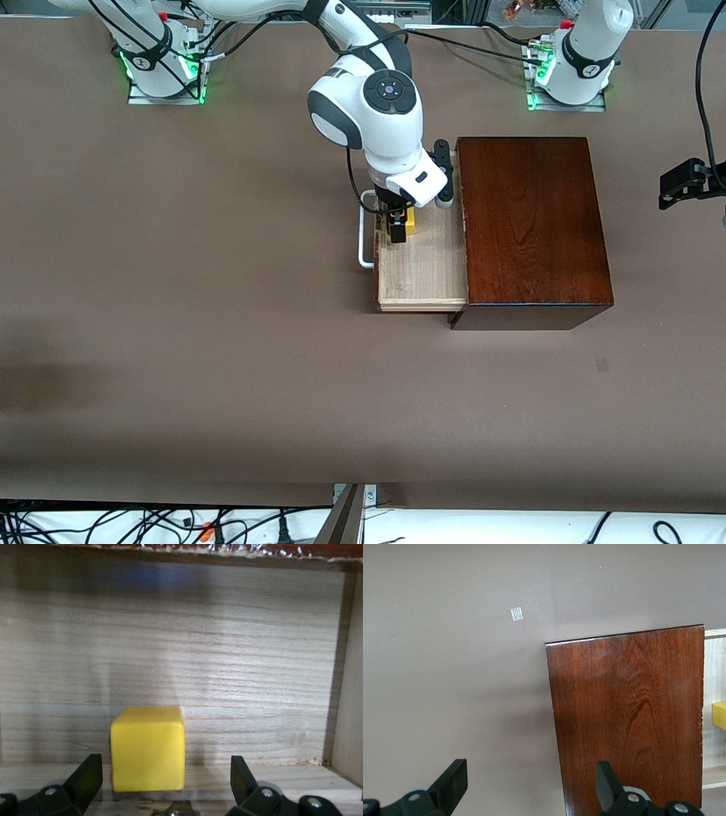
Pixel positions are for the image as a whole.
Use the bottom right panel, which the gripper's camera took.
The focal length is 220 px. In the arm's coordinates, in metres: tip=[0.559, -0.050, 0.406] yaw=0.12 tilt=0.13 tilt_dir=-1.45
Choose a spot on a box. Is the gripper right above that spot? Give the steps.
Box: at (629, 719)
Spot straight below the gripper: (541, 672)
Error right in the picture: about 0.152 m
Error up in the picture: about -0.050 m
Picture right, in the arm's axes = (cos(yaw), sin(yaw)) = (cos(0.12), sin(0.12)) = (0.993, 0.120)
Picture up, in the arm's axes = (-sin(yaw), cos(yaw)) = (-0.120, 0.993)
Move = error right * picture right + error up * picture up = 0.152 * (0.993, 0.120) + (-0.050) * (-0.120, 0.993) = (0.157, -0.031) m
New position = tip + move = (0.559, -0.050) + (0.157, -0.031) = (0.716, -0.081) m
Distance to move = sqrt(0.157^2 + (-0.031)^2) = 0.160 m
Lined up (within 0.02 m)? 0.160 >= 0.02, so no
